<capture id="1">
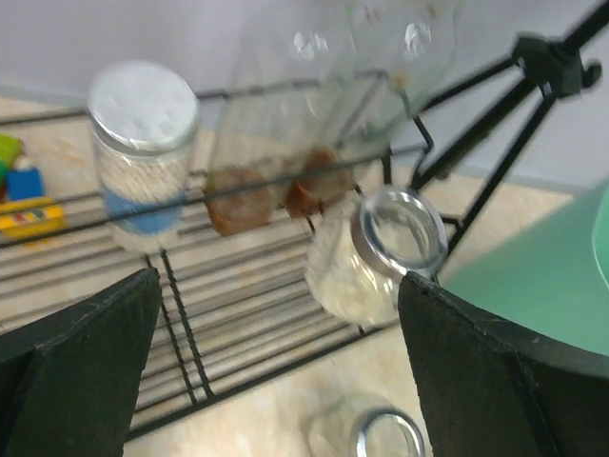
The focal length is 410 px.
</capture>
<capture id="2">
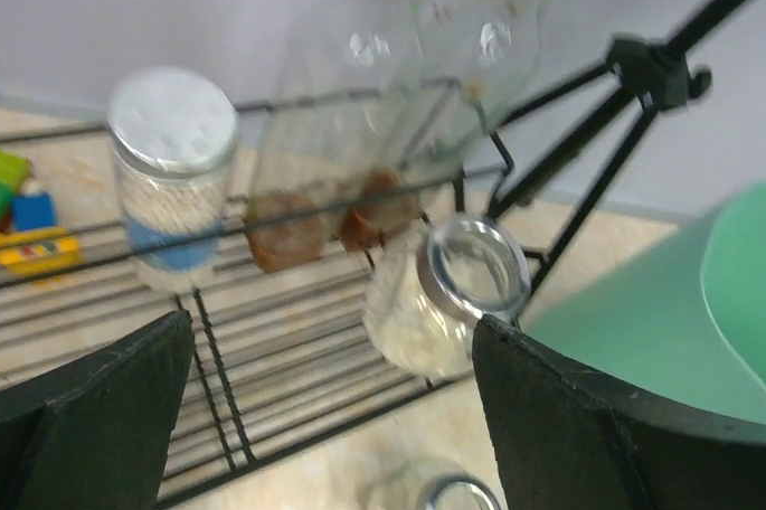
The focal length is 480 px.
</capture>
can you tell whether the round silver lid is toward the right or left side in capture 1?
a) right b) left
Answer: b) left
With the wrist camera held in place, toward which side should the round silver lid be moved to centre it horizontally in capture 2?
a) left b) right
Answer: b) right
